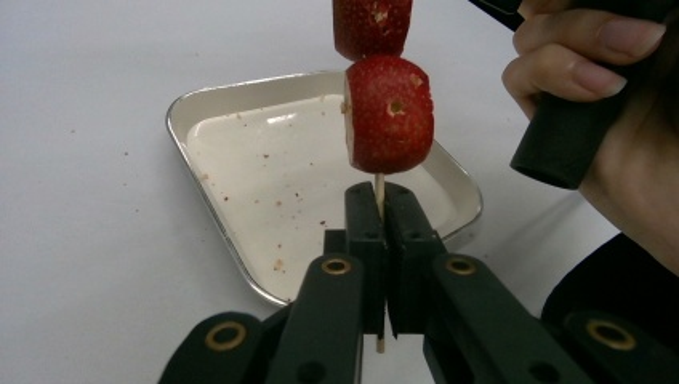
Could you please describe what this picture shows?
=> A black two-jawed gripper holds a wooden skewer with red, fruit-like pieces over a crumb-strewn, metal-rimmed tray on a white surface, while a person's hand grips a black cylindrical handle at the right.
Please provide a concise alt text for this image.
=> A black gripper holds a wooden skewer of red pieces above a shallow tray.
closest to cam between point (77,178) and the tray at pixel (239,120)? Reply in plain English.
=> Pretty sure it's point (77,178).
What is the distance between the camera and point (66,303)? (in cm) Reply in plain English.
=> I'd estimate 13.6 centimeters.
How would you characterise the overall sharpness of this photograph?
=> Slightly soft and grainy.
